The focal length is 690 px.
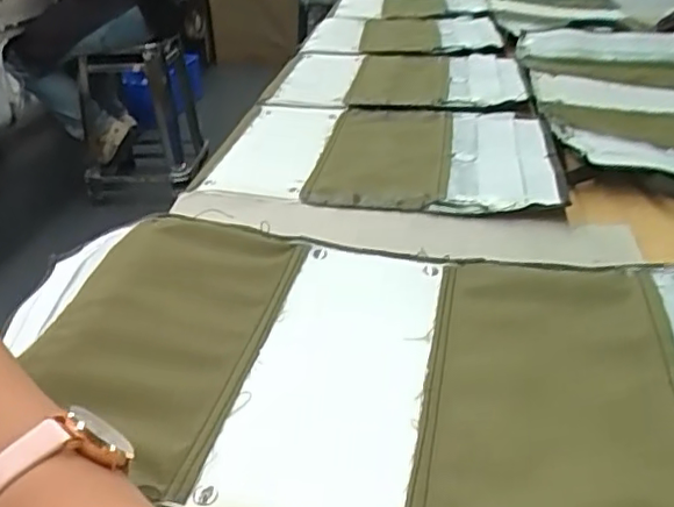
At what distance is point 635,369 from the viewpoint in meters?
0.34

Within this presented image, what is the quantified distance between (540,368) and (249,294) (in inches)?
6.75

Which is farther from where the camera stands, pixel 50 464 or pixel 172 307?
pixel 172 307

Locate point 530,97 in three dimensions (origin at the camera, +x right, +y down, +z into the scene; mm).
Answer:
(218, -176, 772)

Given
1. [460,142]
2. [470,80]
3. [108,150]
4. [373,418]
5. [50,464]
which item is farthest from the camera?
[108,150]

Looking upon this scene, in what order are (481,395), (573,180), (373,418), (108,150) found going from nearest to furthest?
(481,395) < (373,418) < (573,180) < (108,150)

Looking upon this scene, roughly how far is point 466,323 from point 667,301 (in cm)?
11.1

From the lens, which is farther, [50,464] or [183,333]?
[183,333]

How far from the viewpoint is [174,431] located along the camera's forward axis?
31.6 cm

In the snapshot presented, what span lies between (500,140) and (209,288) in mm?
384

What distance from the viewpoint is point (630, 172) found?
583 mm

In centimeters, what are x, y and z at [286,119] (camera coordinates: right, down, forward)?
(-5.7, -15.2, 77.6)

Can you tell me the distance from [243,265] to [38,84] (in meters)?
2.04

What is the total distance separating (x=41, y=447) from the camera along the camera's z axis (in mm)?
217

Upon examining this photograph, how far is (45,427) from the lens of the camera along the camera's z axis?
0.729ft

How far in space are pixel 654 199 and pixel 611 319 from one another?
0.24m

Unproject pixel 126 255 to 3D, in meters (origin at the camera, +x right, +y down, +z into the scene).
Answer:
(-0.133, 0.001, 0.431)

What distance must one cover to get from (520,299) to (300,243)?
14.6 centimetres

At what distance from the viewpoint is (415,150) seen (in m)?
0.67

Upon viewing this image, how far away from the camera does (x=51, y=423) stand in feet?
0.73

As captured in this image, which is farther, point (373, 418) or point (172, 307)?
point (373, 418)

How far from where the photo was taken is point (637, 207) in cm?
58.0

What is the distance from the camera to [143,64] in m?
2.15
